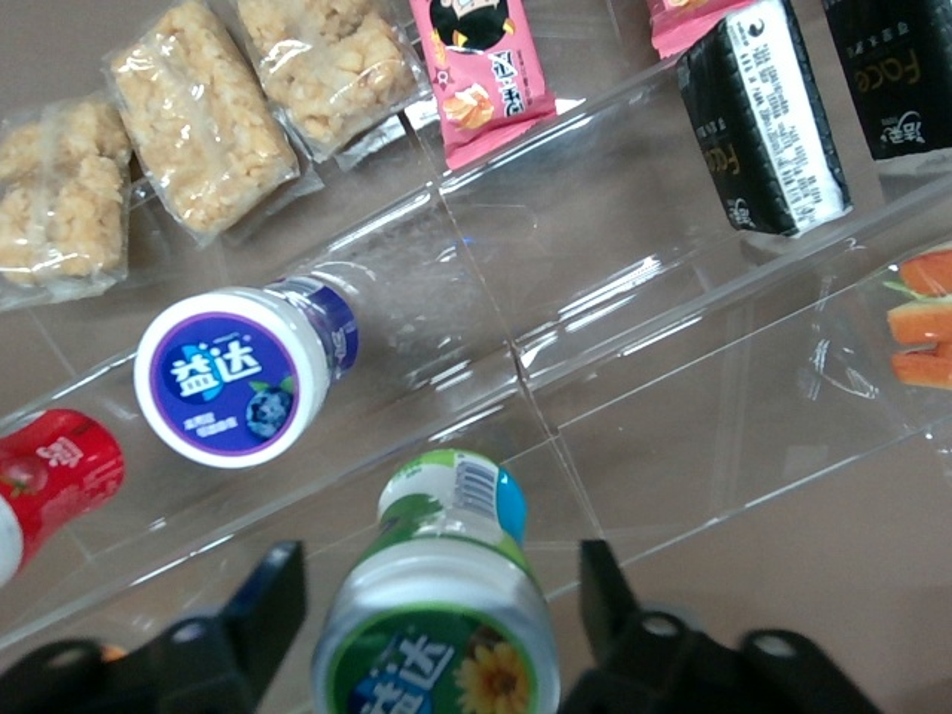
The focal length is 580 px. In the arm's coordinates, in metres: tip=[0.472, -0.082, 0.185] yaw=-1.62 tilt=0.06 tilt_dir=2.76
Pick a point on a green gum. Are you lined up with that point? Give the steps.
Green gum: pixel (436, 625)
Spot straight below the gripper: (446, 554)
Offset right in the picture ≈ 0.002 m
Offset up in the picture ≈ 0.005 m (as if seen from straight overhead; perspective puts the point's pixel below the landing spot)
Picture right, in the arm's axes = (cos(yaw), sin(yaw)) = (cos(-1.62), sin(-1.62)) = (-0.049, -0.999)
Picture up, in the arm's axes = (-sin(yaw), cos(yaw)) = (0.999, -0.049)
Move = offset right × picture right + offset up × picture up = 0.002 × (-0.049, -0.999) + 0.005 × (0.999, -0.049) = (0.005, -0.002) m
Target = tip + move = (0.472, -0.082) + (0.005, -0.002) = (0.477, -0.084) m
Distance to move = √(0.005² + (-0.002)²) = 0.005 m
Lined up (within 0.02 m)? 0.005 < 0.02, so yes
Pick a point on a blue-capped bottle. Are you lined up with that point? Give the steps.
Blue-capped bottle: pixel (240, 375)
Spot straight below the gripper: (446, 554)
Offset right in the picture ≈ -0.062 m
Offset up in the picture ≈ 0.046 m
Picture right, in the arm's axes = (cos(yaw), sin(yaw)) = (cos(-1.62), sin(-1.62)) = (-0.049, -0.999)
Picture up, in the arm's axes = (-sin(yaw), cos(yaw)) = (0.999, -0.049)
Move = offset right × picture right + offset up × picture up = -0.062 × (-0.049, -0.999) + 0.046 × (0.999, -0.049) = (0.049, 0.060) m
Target = tip + move = (0.472, -0.082) + (0.049, 0.060) = (0.521, -0.022) m
Distance to move = √(0.049² + 0.060²) = 0.077 m
Lined up (within 0.02 m)? 0.077 ≥ 0.02, so no
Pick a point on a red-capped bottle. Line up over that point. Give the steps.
Red-capped bottle: pixel (52, 469)
Spot straight below the gripper: (446, 554)
Offset right in the picture ≈ -0.161 m
Offset up in the picture ≈ 0.000 m
Picture right, in the arm's axes = (cos(yaw), sin(yaw)) = (cos(-1.62), sin(-1.62)) = (-0.049, -0.999)
Picture up, in the arm's axes = (-sin(yaw), cos(yaw)) = (0.999, -0.049)
Move = offset right × picture right + offset up × picture up = -0.161 × (-0.049, -0.999) + 0.000 × (0.999, -0.049) = (0.008, 0.161) m
Target = tip + move = (0.472, -0.082) + (0.008, 0.161) = (0.480, 0.079) m
Distance to move = √(0.008² + 0.161²) = 0.161 m
Already lined up (within 0.02 m)? 0.161 ≥ 0.02, so no
